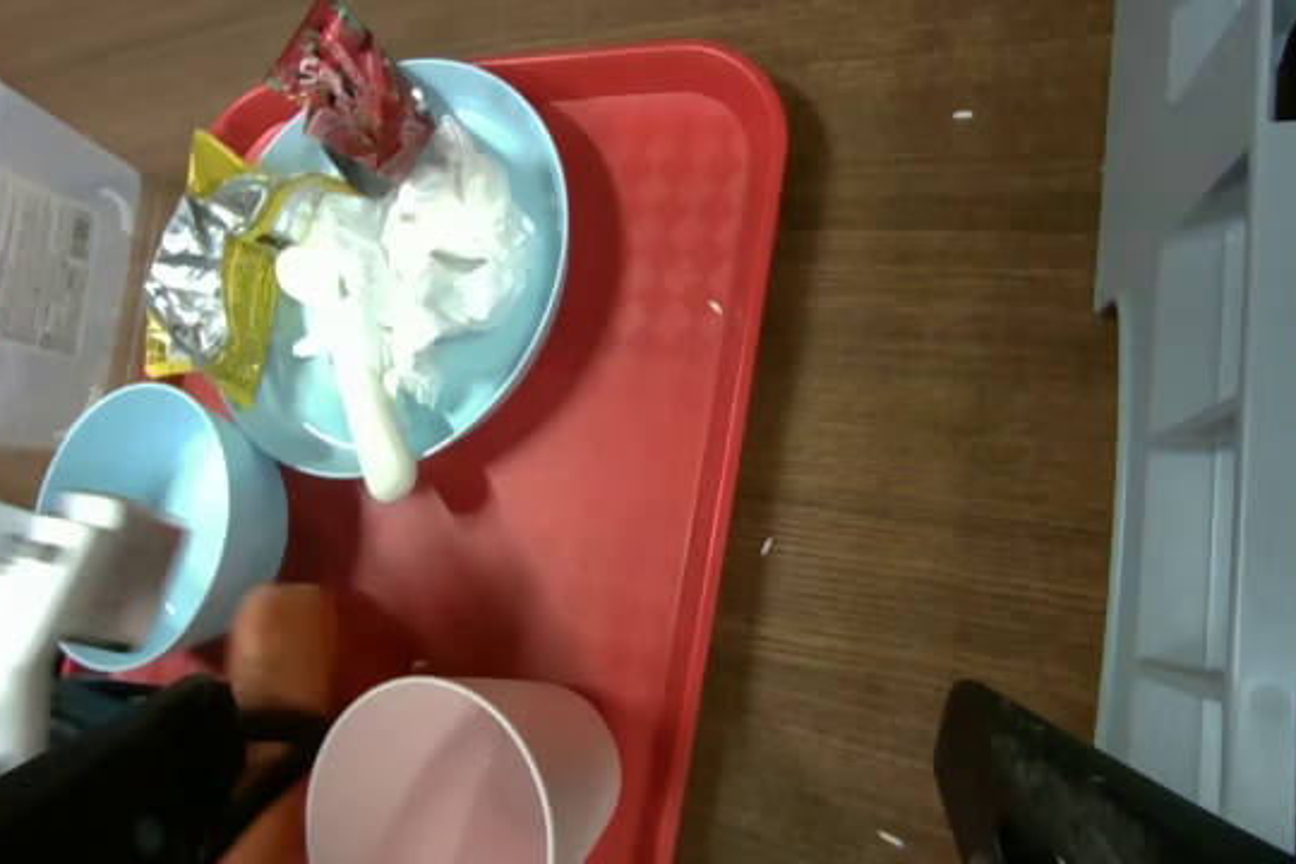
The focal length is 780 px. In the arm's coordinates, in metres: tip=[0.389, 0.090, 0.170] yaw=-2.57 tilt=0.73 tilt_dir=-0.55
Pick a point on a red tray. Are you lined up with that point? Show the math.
Red tray: at (536, 572)
Going straight down, the gripper lands at: (776, 642)
Gap right in the image ≈ -0.087 m
Gap up in the image ≈ 0.023 m
Image right, in the arm's axes = (cos(yaw), sin(yaw)) = (cos(-2.57), sin(-2.57)) = (-0.841, -0.541)
Image up, in the arm's axes = (-sin(yaw), cos(yaw)) = (0.541, -0.841)
Move = gap right × image right + gap up × image up = -0.087 × (-0.841, -0.541) + 0.023 × (0.541, -0.841) = (0.086, 0.028) m
Target = tip + move = (0.389, 0.090) + (0.086, 0.028) = (0.475, 0.118) m
Distance to move = √(0.086² + 0.028²) = 0.090 m
Lined up (within 0.02 m)? 0.090 ≥ 0.02, so no
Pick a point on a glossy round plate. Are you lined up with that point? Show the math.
Glossy round plate: at (483, 358)
Going straight down, the gripper lands at: (776, 642)
Gap right in the image ≈ -0.110 m
Gap up in the image ≈ 0.108 m
Image right, in the arm's axes = (cos(yaw), sin(yaw)) = (cos(-2.57), sin(-2.57)) = (-0.841, -0.541)
Image up, in the arm's axes = (-sin(yaw), cos(yaw)) = (0.541, -0.841)
Move = gap right × image right + gap up × image up = -0.110 × (-0.841, -0.541) + 0.108 × (0.541, -0.841) = (0.151, -0.031) m
Target = tip + move = (0.389, 0.090) + (0.151, -0.031) = (0.540, 0.059) m
Distance to move = √(0.151² + (-0.031)²) = 0.154 m
Lined up (within 0.02 m)? 0.154 ≥ 0.02, so no
